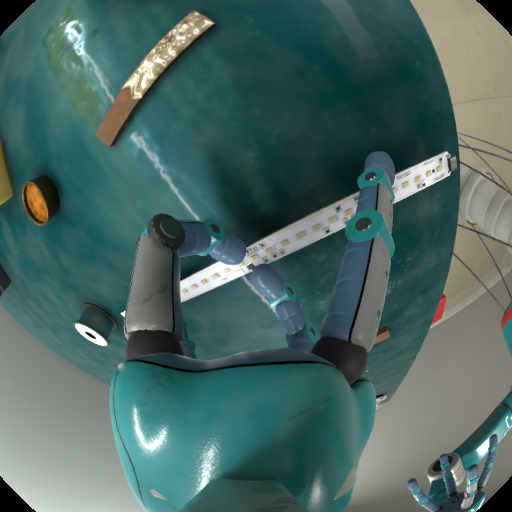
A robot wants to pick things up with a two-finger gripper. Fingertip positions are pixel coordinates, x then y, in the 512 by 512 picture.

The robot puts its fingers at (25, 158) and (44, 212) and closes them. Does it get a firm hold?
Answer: No

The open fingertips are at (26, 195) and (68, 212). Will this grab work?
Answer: Yes

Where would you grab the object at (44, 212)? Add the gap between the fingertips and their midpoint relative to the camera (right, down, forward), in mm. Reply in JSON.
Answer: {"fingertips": [[32, 164], [58, 228]], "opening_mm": 62, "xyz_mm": [-172, -48, 95]}

